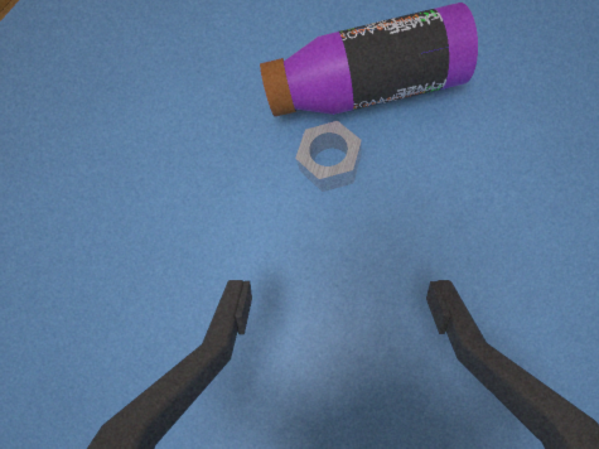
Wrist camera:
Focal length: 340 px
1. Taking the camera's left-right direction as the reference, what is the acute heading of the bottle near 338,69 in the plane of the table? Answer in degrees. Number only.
10
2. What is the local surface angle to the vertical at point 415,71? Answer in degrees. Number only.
28
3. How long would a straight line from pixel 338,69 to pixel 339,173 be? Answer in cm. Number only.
5
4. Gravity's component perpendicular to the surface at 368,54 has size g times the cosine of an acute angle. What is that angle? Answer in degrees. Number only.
27
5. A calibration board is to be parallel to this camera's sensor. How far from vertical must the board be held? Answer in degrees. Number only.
70
